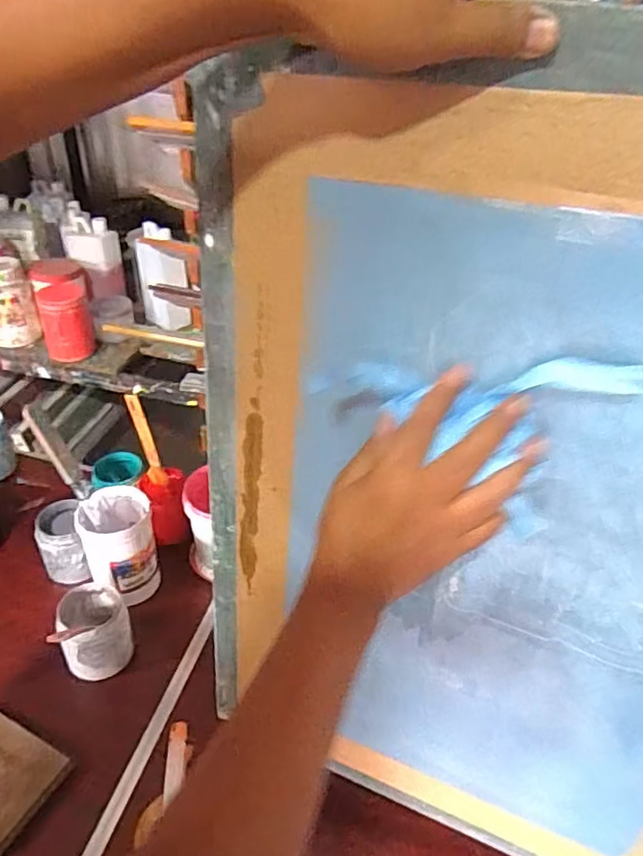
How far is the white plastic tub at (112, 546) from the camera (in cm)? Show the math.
Edges: (110, 487), (128, 607)
Actual span: about 17.3 cm
Span in pixels = sqrt((128 - 110)^2 + (607 - 487)^2) = 121 px
Focal length: about 590 px
Depth = focal length * actual span / span in pixels = 590 * 17.3 / 121 = 84.4 cm
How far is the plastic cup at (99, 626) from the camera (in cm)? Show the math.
Edges: (94, 583), (94, 682)
Actual span: about 12.9 cm
Span in pixels = 682 - 583 = 99 px
Depth = focal length * actual span / span in pixels = 590 * 12.9 / 99 = 76.9 cm
